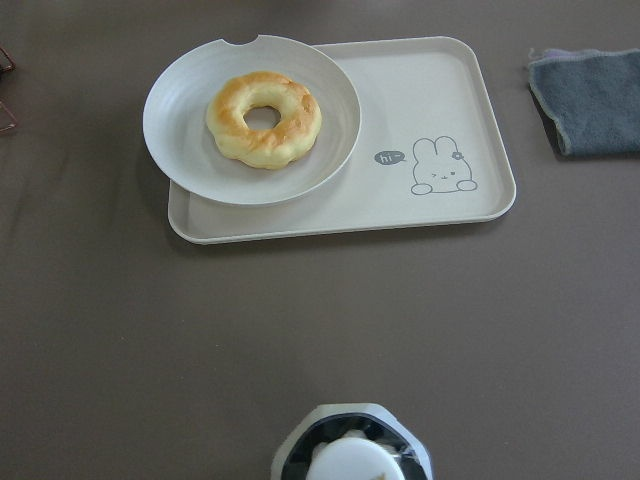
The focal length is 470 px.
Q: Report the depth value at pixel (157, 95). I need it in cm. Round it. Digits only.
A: 43
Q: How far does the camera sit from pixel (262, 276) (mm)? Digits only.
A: 391
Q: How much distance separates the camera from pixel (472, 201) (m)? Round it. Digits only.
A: 0.41
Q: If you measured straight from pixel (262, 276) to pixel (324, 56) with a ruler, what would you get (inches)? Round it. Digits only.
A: 9
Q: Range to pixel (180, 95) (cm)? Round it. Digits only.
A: 45
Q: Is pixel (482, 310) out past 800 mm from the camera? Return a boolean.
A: false
